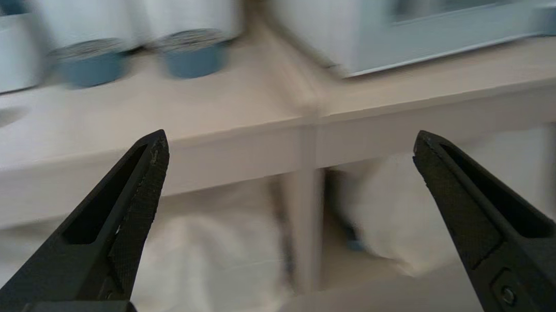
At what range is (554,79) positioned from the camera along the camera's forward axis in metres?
0.537

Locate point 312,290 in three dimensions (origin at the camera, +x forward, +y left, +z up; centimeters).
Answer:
(78.3, -7.8, -31.0)

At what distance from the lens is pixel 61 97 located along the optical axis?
56.7 centimetres

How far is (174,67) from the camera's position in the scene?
0.590 m

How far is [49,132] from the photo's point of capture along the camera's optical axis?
48.0 cm

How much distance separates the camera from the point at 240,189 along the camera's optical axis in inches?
30.18

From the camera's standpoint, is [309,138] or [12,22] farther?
[12,22]

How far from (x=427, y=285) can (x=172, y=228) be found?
672mm

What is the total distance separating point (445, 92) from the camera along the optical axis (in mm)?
511

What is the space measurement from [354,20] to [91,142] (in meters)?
0.407

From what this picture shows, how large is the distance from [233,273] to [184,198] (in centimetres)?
20.7

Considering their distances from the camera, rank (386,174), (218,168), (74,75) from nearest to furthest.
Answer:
(218,168) → (74,75) → (386,174)

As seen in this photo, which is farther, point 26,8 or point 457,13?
point 26,8

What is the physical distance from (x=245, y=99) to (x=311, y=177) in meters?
0.168

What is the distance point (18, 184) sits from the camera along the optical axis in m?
0.432

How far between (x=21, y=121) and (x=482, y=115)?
0.736 meters

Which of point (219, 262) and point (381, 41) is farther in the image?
point (219, 262)

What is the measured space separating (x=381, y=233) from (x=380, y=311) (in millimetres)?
262

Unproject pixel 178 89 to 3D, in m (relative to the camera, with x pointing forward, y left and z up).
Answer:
(0.569, 0.171, 0.115)

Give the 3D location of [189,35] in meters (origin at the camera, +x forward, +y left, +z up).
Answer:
(0.637, 0.171, 0.232)

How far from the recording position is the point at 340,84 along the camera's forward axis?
543 millimetres

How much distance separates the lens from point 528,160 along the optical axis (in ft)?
2.598

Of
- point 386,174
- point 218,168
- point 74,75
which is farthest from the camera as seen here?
point 386,174
